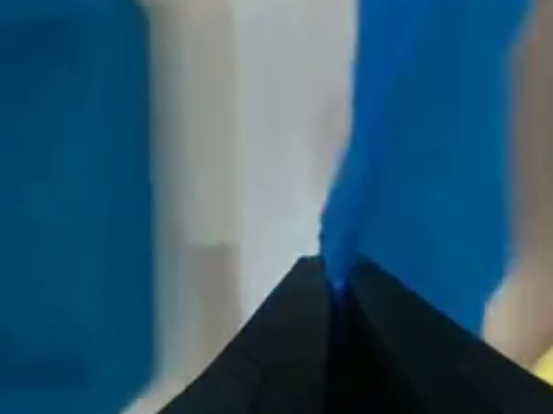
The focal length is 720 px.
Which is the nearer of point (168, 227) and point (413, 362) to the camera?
point (413, 362)

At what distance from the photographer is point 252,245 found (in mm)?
391

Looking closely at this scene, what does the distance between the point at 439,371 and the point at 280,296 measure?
0.025 m

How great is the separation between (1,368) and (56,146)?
14.3cm

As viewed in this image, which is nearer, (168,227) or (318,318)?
(318,318)

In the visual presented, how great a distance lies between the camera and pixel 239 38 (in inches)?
15.66

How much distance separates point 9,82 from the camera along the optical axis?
0.450 m

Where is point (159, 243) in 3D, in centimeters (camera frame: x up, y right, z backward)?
(-2.0, -6.7, -40.9)

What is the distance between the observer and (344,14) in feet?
1.239

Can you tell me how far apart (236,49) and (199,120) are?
0.148 ft

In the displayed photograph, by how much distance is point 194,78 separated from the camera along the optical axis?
0.407 metres

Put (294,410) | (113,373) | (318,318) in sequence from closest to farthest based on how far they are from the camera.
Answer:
(294,410), (318,318), (113,373)

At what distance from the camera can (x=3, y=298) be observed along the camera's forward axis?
44.7cm

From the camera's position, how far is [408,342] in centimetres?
7.6

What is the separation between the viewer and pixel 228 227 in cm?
39.6

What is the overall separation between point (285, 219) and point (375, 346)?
0.306 metres

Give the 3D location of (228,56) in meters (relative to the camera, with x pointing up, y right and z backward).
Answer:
(0.086, -0.028, -0.400)

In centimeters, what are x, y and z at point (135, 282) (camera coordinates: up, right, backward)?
(-4.0, -7.6, -38.5)

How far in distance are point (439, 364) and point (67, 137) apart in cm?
39.6

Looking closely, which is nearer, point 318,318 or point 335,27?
point 318,318

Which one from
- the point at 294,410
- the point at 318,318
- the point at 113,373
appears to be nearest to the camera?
the point at 294,410

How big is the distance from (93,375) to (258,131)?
17.4cm

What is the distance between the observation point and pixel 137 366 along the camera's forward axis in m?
0.386
